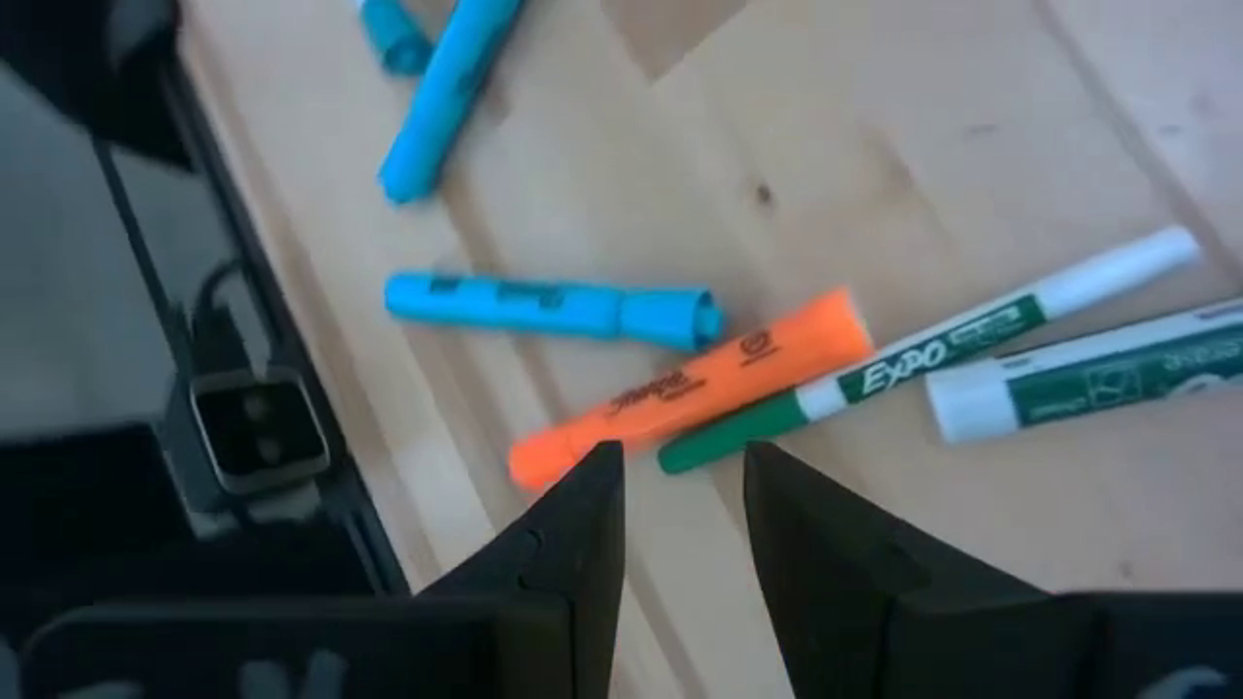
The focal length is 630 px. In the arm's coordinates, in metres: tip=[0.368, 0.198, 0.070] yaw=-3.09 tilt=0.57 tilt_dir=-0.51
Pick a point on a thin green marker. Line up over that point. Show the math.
Thin green marker: pixel (1123, 268)
Going straight down, the gripper lands at: (784, 409)
Error right in the picture ~ 0.072 m
Error up in the picture ~ 0.036 m
Picture right, in the arm's axes = (cos(yaw), sin(yaw)) = (cos(-3.09), sin(-3.09)) = (-0.999, -0.052)
Picture up, in the arm's axes = (-sin(yaw), cos(yaw)) = (0.052, -0.999)
Move = error right * picture right + error up * picture up = 0.072 * (-0.999, -0.052) + 0.036 * (0.052, -0.999) = (-0.070, -0.040) m
Goal = tip + move = (0.368, 0.198) + (-0.070, -0.040) = (0.298, 0.158) m
Length of the move = sqrt((-0.070)**2 + (-0.040)**2) = 0.081 m
Lined up to begin with (within 0.02 m)? 0.081 >= 0.02, so no
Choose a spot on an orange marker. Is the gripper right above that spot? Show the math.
Orange marker: pixel (818, 340)
Going straight down, the gripper lands at: (784, 409)
Error right in the picture ~ 0.009 m
Error up in the picture ~ 0.020 m
Picture right, in the arm's axes = (cos(yaw), sin(yaw)) = (cos(-3.09), sin(-3.09)) = (-0.999, -0.052)
Picture up, in the arm's axes = (-sin(yaw), cos(yaw)) = (0.052, -0.999)
Move = error right * picture right + error up * picture up = 0.009 * (-0.999, -0.052) + 0.020 * (0.052, -0.999) = (-0.008, -0.020) m
Goal = tip + move = (0.368, 0.198) + (-0.008, -0.020) = (0.360, 0.178) m
Length of the move = sqrt((-0.008)**2 + (-0.020)**2) = 0.022 m
Lined up (within 0.02 m)? 0.022 >= 0.02, so no
